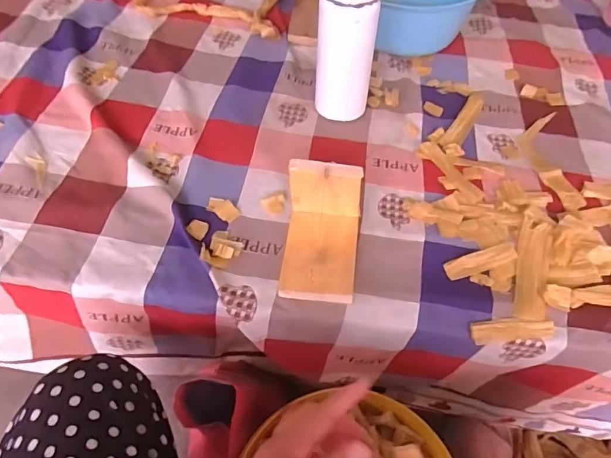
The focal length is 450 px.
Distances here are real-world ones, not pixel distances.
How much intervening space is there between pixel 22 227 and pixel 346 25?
426 mm

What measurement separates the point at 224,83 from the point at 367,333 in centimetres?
42.6

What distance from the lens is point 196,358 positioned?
60.6 centimetres

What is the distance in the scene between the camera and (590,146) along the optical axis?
2.005 feet

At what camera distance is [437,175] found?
55.8 centimetres

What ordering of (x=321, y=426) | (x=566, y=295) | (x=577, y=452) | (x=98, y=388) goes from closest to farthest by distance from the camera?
(x=321, y=426)
(x=98, y=388)
(x=566, y=295)
(x=577, y=452)

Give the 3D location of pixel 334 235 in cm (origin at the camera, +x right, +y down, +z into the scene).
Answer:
(3.3, 0.7, 49.0)

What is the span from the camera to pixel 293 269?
46.6 cm

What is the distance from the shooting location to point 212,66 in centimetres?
68.9

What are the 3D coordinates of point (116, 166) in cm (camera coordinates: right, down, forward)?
(-22.9, -7.5, 55.5)

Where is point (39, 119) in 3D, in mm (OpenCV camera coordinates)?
(-340, -140, 588)

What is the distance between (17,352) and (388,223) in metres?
0.47

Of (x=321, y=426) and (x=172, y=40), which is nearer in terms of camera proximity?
(x=321, y=426)

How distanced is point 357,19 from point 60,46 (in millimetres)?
453

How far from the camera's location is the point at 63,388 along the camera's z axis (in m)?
0.38

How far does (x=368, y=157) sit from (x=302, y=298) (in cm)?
22.2

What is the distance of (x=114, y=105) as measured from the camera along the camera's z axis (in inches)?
23.83

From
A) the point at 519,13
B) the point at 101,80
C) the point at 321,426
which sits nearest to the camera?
the point at 321,426

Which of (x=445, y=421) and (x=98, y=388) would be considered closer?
(x=98, y=388)

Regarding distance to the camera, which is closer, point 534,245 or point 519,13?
point 534,245

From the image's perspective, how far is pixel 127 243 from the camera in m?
0.50

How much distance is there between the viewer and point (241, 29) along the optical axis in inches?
29.55

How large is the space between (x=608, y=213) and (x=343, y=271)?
34.0 cm
